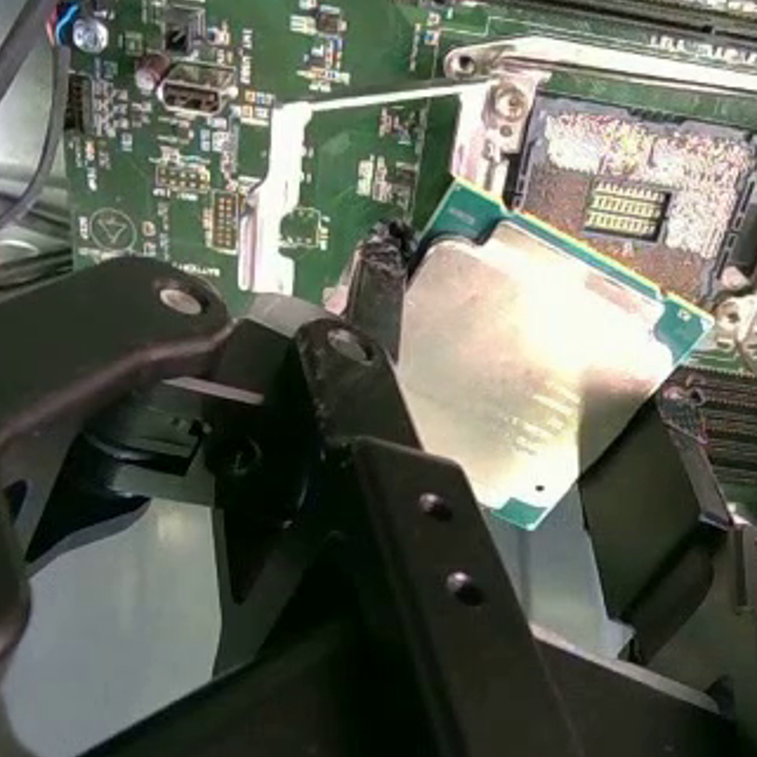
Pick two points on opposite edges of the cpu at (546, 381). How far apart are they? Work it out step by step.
True size ≈ 4.1 cm
Edges: (404, 298), (624, 427)
Size in the image = sqrt((624 - 404)^2 + (427 - 298)^2) = 255 px
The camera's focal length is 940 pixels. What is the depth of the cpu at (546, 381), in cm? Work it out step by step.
Distance from the camera = focal length * true size / size in the image = 940 * 4.1 / 255 = 15.1 cm
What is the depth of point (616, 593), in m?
0.134
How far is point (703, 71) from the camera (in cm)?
21.6
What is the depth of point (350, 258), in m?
0.250
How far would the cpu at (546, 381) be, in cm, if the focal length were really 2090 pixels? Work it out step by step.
Distance from the camera = focal length * true size / size in the image = 2090 * 4.1 / 255 = 33.6 cm
